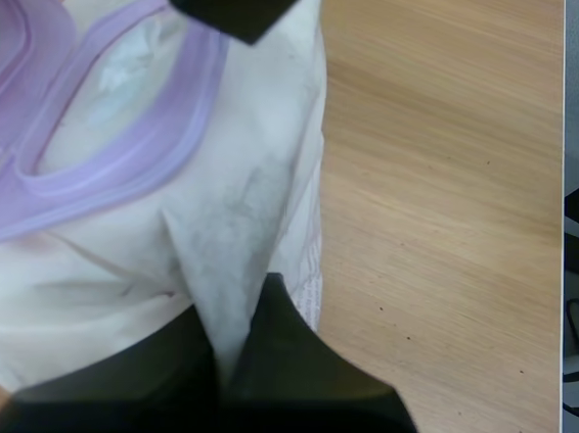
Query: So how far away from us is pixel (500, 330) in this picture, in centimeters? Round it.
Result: ~18 centimeters
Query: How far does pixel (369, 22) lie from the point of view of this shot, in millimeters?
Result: ~269 millimeters
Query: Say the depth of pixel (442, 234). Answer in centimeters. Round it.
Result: ~20 centimeters
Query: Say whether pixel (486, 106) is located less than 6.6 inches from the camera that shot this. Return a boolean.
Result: false
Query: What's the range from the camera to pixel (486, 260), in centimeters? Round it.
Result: ~20 centimeters
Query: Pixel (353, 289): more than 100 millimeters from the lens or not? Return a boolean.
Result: true
